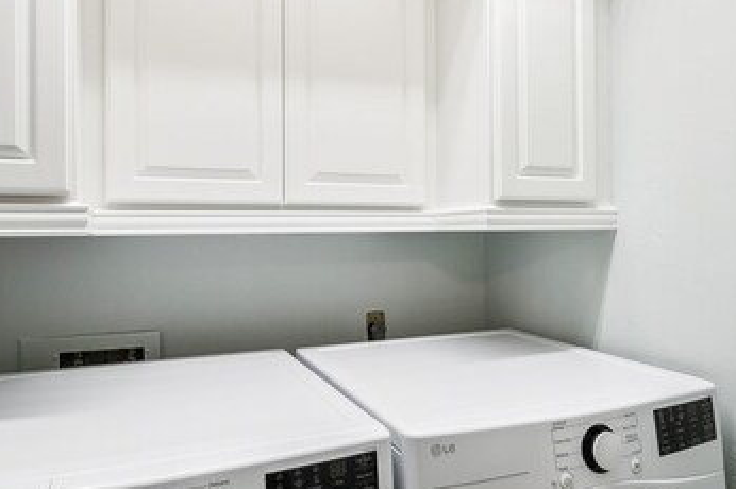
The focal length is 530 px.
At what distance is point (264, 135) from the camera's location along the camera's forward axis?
123 centimetres

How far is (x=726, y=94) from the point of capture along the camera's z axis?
1120mm

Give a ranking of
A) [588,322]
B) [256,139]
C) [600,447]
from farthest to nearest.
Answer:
[588,322], [256,139], [600,447]

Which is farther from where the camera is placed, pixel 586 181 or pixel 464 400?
pixel 586 181

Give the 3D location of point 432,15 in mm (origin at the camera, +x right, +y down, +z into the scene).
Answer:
(176, -634, 1430)

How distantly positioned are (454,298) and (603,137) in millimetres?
708

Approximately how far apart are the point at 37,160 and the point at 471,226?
914 millimetres

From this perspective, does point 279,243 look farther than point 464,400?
Yes

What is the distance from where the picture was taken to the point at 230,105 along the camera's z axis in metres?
1.20

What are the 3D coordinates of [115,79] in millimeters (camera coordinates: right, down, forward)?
(-549, -360, 1112)

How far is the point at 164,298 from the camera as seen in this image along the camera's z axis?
4.63 ft

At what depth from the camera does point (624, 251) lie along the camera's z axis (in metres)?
1.38

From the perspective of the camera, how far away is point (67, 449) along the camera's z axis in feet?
2.53

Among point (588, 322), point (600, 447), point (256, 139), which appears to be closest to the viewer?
point (600, 447)

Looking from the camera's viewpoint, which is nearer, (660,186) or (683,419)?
(683,419)

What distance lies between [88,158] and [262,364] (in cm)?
61

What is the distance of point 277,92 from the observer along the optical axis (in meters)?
1.25

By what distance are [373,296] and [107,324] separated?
76 cm

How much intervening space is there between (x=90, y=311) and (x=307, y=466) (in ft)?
2.84

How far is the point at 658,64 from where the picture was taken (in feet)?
4.14

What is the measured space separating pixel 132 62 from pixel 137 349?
0.72 m

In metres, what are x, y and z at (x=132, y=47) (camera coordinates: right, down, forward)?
(-0.52, -0.43, 1.12)

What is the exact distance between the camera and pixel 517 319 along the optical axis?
5.68ft
